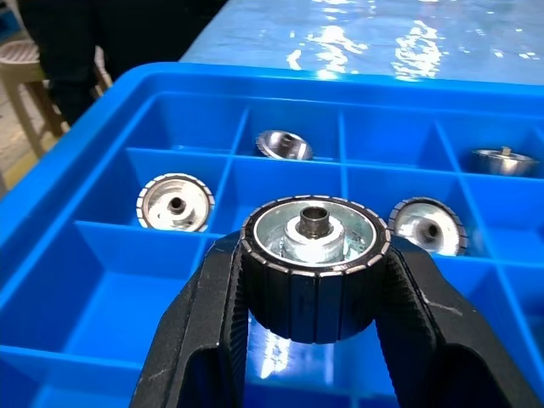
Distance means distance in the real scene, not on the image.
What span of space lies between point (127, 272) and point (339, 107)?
0.136m

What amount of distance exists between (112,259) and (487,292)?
153 mm

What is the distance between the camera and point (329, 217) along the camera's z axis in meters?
0.086

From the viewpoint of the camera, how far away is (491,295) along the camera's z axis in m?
0.123

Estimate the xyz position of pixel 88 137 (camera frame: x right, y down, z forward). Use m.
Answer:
(-0.080, -0.029, 0.149)

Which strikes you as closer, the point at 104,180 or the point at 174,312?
the point at 174,312

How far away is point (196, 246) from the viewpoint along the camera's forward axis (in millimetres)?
136

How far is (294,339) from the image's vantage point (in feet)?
0.260

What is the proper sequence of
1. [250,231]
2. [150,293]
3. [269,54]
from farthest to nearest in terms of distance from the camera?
[269,54] → [150,293] → [250,231]

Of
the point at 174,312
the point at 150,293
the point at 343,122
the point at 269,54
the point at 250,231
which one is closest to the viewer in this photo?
the point at 174,312

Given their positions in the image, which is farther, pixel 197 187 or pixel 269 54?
pixel 269 54

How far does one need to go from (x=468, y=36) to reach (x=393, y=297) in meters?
0.429

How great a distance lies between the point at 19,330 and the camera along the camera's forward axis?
0.359 feet

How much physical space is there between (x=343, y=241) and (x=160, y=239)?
8.3cm

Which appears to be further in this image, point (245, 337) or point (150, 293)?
point (150, 293)

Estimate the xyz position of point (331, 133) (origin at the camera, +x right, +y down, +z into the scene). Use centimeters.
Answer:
(3.7, -3.9, 19.0)

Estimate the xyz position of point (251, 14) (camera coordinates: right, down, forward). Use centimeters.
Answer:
(-2.0, -24.2, 42.6)

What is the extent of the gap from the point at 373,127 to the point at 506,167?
0.230 feet

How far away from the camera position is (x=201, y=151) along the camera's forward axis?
207mm

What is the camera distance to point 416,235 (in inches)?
5.83

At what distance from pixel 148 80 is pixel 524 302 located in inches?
8.10

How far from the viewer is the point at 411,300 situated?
0.066 meters

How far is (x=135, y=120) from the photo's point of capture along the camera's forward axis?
7.02 inches
